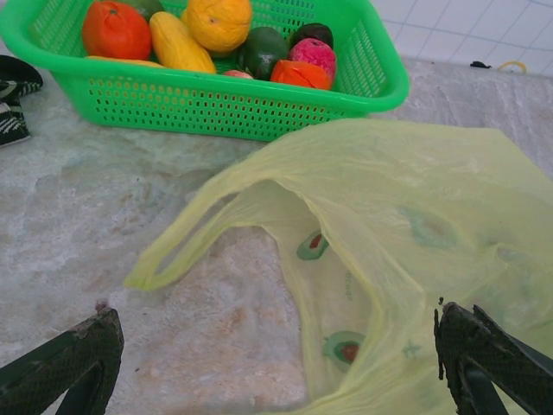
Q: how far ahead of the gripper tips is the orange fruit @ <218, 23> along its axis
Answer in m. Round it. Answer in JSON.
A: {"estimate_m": 0.33}
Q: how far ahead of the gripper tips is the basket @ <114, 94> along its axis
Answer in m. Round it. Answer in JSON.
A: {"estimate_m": 0.25}
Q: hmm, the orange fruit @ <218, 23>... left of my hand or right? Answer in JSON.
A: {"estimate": "left"}
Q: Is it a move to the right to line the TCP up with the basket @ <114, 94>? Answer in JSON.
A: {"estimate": false}
